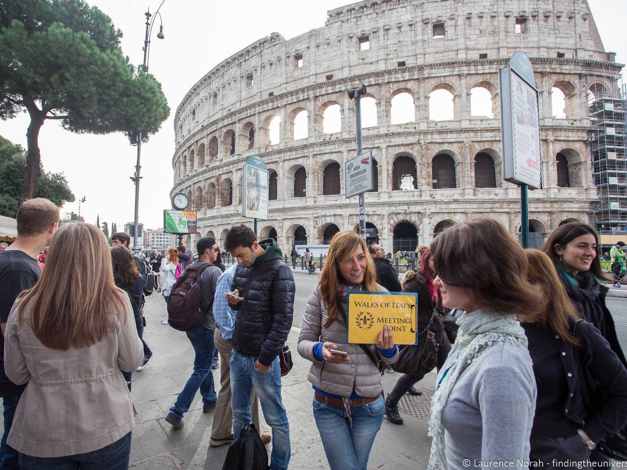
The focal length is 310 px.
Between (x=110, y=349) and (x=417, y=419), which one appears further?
(x=417, y=419)

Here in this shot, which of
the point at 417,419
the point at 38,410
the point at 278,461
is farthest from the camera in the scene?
the point at 417,419

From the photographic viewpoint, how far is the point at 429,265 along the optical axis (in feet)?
10.1

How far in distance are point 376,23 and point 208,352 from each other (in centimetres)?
2875

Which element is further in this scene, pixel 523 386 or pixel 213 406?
pixel 213 406

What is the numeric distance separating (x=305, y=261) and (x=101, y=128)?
15323 mm

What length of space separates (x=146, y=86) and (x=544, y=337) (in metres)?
18.4

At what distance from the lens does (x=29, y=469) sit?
1.42m

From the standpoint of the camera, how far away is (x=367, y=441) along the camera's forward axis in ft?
6.41

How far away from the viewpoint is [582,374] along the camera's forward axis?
154cm

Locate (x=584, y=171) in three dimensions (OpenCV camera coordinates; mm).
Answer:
(19904, -4652, 23648)

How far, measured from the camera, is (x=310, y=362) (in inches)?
212

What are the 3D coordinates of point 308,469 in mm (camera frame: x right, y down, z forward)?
(-45, 1911, 2542)

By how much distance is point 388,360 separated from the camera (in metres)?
1.97

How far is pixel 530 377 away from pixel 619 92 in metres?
35.0

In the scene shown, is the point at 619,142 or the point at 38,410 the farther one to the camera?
the point at 619,142

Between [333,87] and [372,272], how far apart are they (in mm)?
26751

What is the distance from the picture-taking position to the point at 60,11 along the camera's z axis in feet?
43.9

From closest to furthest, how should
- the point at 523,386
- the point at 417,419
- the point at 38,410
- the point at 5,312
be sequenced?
1. the point at 523,386
2. the point at 38,410
3. the point at 5,312
4. the point at 417,419

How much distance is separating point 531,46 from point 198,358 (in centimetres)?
3085

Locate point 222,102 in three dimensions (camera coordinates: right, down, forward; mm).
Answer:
(-9571, -13924, 32306)

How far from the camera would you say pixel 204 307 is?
3.43 meters

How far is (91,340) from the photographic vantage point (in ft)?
4.92
